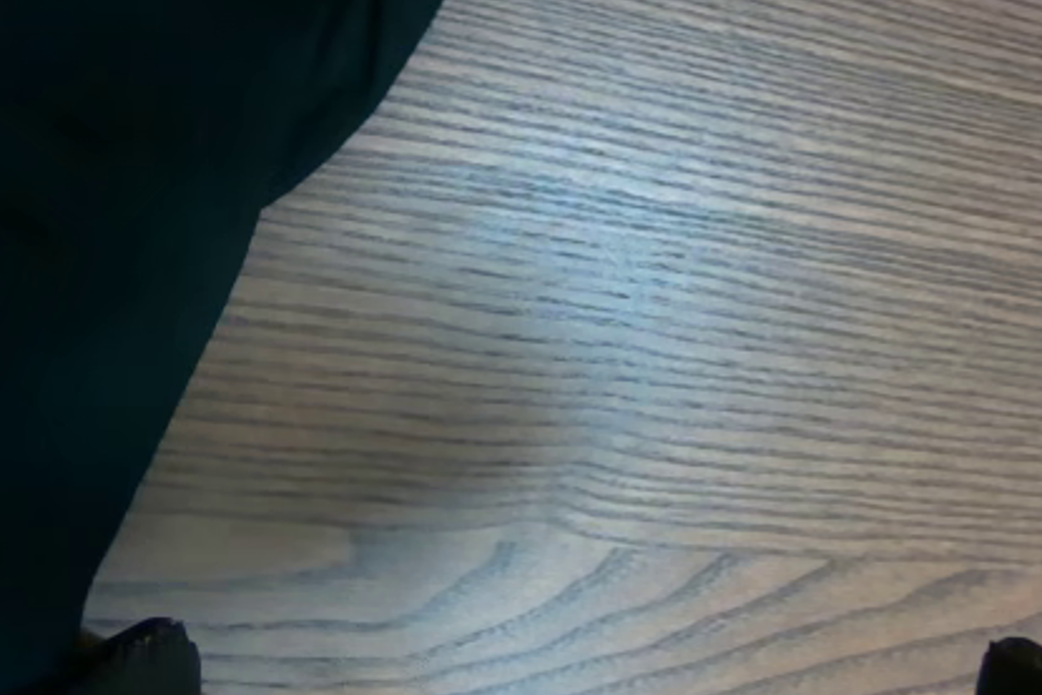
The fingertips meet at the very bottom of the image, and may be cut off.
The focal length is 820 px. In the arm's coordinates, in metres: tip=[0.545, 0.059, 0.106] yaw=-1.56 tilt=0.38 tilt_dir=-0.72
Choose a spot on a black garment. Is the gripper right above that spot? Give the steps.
Black garment: at (74, 86)
Going straight down, the gripper lands at: (473, 436)
Offset right in the image ≈ -0.077 m
Offset up in the image ≈ 0.077 m
Image right, in the arm's axes = (cos(yaw), sin(yaw)) = (cos(-1.56), sin(-1.56)) = (0.011, -1.000)
Image up, in the arm's axes = (-sin(yaw), cos(yaw)) = (1.000, 0.011)
Move = offset right * image right + offset up * image up = -0.077 * (0.011, -1.000) + 0.077 * (1.000, 0.011) = (0.076, 0.078) m
New position = tip + move = (0.545, 0.059) + (0.076, 0.078) = (0.621, 0.137) m
Distance to move = sqrt(0.076^2 + 0.078^2) = 0.109 m
Lined up (within 0.02 m)? 0.109 >= 0.02, so no
